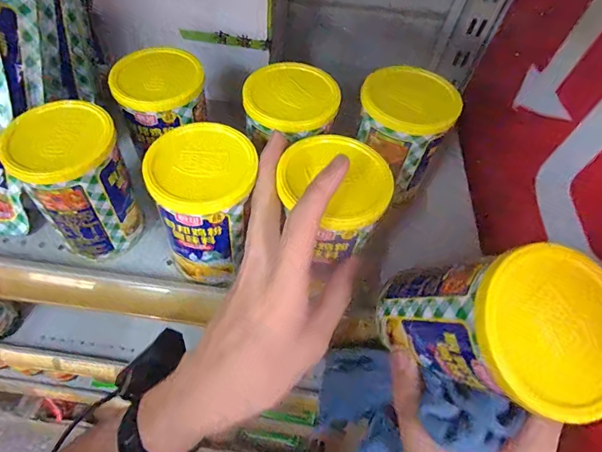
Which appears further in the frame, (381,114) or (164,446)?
(381,114)

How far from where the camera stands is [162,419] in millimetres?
272

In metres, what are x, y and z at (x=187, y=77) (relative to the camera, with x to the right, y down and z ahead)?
(-0.092, -0.120, 0.309)

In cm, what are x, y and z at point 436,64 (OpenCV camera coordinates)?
(16.1, -19.6, 49.1)

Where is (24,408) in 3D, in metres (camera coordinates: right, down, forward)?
(-0.791, 0.519, 1.116)

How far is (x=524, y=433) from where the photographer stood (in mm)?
235

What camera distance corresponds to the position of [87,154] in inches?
10.18

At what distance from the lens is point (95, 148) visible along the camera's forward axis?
260mm

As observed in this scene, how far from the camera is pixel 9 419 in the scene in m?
1.12

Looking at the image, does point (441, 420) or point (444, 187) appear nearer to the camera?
point (441, 420)

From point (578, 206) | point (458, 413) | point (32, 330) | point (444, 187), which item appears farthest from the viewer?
point (32, 330)

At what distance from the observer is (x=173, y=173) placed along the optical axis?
0.26 m

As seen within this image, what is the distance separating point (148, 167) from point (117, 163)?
0.04m

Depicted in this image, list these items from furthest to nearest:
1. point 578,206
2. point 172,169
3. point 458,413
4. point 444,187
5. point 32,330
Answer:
1. point 32,330
2. point 444,187
3. point 578,206
4. point 172,169
5. point 458,413

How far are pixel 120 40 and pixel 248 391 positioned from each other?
36.1 cm

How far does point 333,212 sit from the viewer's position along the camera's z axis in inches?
9.82

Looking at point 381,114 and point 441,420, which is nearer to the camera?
point 441,420

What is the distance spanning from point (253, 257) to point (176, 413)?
0.387 ft

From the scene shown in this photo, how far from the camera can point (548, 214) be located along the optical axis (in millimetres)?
310

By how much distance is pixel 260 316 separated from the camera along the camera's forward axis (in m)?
0.24

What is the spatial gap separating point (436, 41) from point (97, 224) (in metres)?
0.42

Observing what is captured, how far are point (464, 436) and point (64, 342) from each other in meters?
0.62

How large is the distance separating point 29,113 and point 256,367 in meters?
0.23
